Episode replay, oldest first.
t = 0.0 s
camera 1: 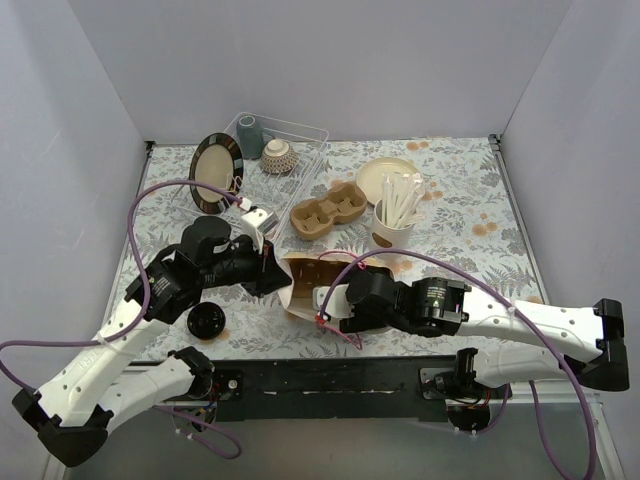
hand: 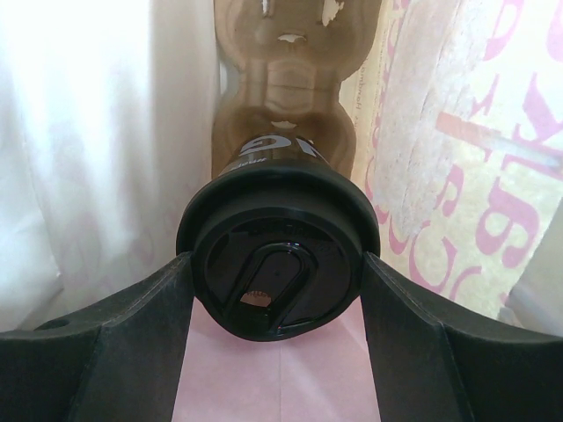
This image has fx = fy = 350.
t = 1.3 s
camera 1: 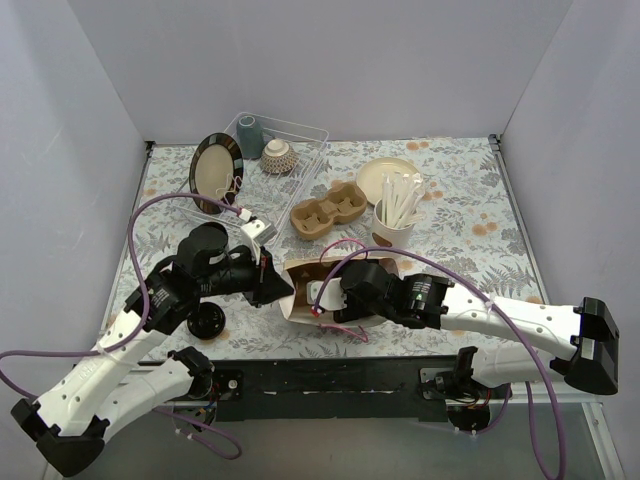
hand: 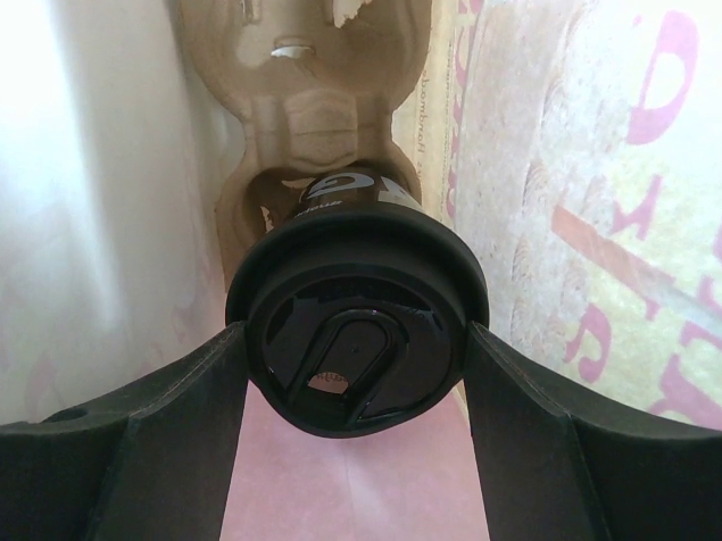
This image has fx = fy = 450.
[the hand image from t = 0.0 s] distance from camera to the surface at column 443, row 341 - 67 mm
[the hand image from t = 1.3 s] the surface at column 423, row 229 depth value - 133 mm
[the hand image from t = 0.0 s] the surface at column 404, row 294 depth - 94 mm
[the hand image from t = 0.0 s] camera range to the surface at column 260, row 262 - 138 mm
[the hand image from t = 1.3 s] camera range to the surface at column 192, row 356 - 109 mm
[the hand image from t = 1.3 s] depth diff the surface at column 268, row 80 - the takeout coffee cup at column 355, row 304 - 64 mm
